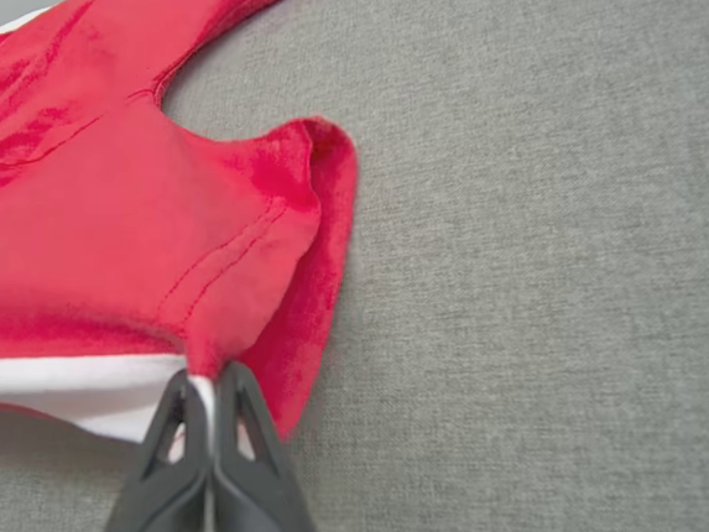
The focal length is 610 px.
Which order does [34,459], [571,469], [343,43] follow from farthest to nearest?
[343,43], [34,459], [571,469]

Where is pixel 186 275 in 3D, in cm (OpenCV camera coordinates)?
(-4.2, 0.2, 15.1)

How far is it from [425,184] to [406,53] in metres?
0.07

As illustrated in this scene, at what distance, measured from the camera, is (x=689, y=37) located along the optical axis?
199 millimetres

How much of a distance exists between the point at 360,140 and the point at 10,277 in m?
0.12

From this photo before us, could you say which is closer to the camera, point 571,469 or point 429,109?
point 571,469

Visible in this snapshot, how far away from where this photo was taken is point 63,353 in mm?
150

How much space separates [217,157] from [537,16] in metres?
0.12

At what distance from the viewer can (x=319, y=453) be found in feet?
0.49

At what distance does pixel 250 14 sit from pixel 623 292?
0.21 m

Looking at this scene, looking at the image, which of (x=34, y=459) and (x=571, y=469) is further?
(x=34, y=459)

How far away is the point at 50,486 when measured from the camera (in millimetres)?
163

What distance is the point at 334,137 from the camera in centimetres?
20.2

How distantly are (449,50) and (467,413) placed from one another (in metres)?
0.13

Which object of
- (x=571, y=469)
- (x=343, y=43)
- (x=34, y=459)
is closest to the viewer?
(x=571, y=469)

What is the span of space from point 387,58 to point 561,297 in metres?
0.12

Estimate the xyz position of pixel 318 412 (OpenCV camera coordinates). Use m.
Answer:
(-0.009, 0.037, 0.156)

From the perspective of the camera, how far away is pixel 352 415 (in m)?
0.15

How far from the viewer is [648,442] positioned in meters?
0.14

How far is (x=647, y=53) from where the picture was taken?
0.20 meters

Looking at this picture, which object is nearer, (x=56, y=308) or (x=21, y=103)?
(x=56, y=308)

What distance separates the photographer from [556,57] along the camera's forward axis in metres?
0.21

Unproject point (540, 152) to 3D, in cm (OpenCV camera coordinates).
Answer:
(4.9, -3.1, 18.6)
